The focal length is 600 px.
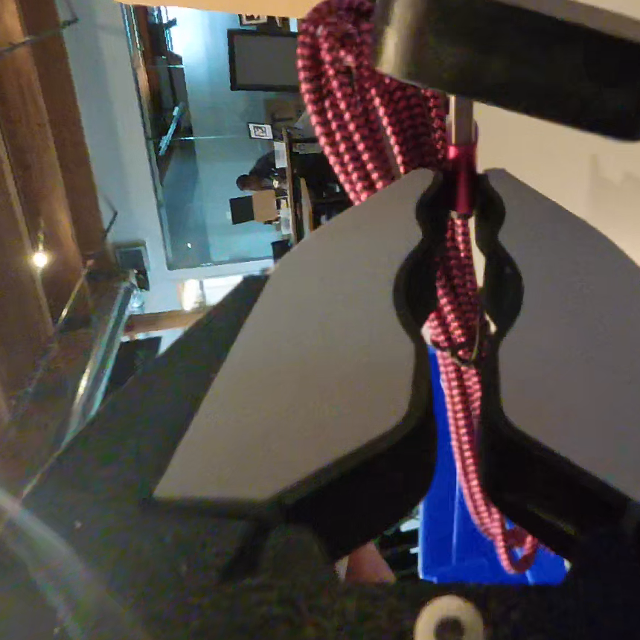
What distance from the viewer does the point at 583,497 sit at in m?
0.063

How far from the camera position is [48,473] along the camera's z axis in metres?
0.078

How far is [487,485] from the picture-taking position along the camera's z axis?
0.262 ft

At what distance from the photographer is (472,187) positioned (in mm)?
122

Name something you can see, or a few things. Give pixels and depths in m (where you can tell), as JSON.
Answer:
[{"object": "red braided cable", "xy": [363, 116]}, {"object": "small black USB hub", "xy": [525, 62], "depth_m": 0.097}]

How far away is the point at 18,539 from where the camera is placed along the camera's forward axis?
0.239ft

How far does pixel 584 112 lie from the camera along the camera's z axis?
9.9 centimetres
